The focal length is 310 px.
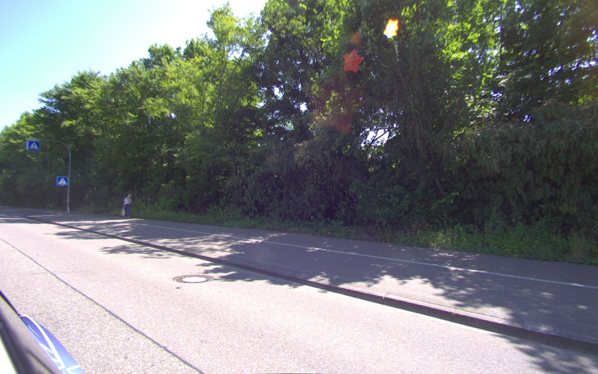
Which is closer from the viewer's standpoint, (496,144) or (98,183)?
(496,144)

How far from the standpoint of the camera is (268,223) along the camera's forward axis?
46.7 feet

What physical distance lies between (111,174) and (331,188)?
69.2 feet

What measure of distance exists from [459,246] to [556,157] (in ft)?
9.82

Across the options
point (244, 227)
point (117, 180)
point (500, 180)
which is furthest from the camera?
point (117, 180)

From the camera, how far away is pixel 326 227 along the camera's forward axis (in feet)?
40.2

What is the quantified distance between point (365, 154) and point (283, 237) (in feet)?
13.6

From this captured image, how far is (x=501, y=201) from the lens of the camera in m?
8.94

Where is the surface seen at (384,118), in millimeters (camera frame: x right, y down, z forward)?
(3439, -2494, 11912)

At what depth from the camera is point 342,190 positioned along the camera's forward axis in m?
13.2

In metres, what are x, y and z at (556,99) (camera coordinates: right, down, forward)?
(5.99, -1.92, 7.09)

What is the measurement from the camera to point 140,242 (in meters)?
10.8

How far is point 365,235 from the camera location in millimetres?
10547

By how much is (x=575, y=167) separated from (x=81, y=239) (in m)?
15.5

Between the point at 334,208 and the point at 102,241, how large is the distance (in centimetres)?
968

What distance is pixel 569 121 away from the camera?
6824mm

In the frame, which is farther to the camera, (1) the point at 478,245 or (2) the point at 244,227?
(2) the point at 244,227

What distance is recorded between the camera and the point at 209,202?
60.1ft

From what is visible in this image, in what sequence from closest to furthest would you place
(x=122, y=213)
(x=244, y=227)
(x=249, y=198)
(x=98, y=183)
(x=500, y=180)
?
(x=500, y=180)
(x=244, y=227)
(x=249, y=198)
(x=122, y=213)
(x=98, y=183)

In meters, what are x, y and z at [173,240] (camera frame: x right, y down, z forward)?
(-4.27, 1.87, 10.91)

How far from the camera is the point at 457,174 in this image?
9.83 meters

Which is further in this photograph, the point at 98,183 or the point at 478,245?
the point at 98,183

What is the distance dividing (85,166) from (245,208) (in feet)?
79.9
